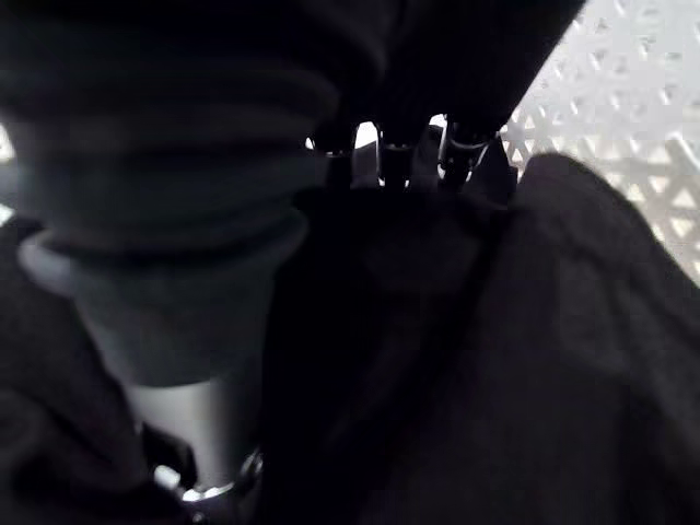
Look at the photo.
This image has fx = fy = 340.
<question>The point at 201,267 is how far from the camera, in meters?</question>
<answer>About 0.060 m from the camera.</answer>
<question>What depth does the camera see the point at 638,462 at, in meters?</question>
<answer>Roughly 0.104 m.</answer>
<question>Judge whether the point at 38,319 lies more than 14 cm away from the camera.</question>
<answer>no</answer>
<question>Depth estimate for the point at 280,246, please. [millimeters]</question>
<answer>The depth is 67 mm.</answer>
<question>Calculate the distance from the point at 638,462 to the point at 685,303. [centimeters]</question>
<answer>Roughly 6.6 cm.</answer>
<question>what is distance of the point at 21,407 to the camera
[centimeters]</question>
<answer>That's 8.6 cm.</answer>
